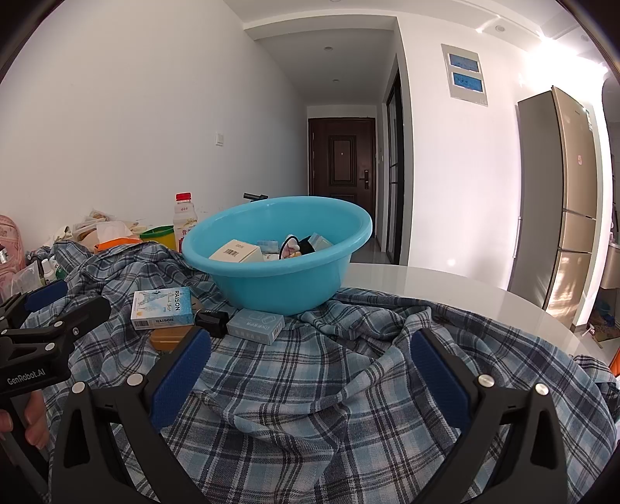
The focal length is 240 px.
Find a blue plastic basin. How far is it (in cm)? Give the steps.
Pixel: (291, 286)
Edges: (193, 265), (358, 248)
Apparent span = sqrt((358 - 193)^2 + (265 - 248)^2) = 166 px
Actual span ≈ 20.4 cm
Depth = focal length * actual span / apparent span = 240 * 20.4 / 166 = 29.5 cm
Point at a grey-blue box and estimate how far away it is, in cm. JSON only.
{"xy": [250, 324], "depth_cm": 29.1}
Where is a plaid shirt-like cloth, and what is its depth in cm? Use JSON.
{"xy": [330, 413], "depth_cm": 17.2}
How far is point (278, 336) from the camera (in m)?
0.299
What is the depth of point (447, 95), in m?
1.153
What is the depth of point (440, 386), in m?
0.072
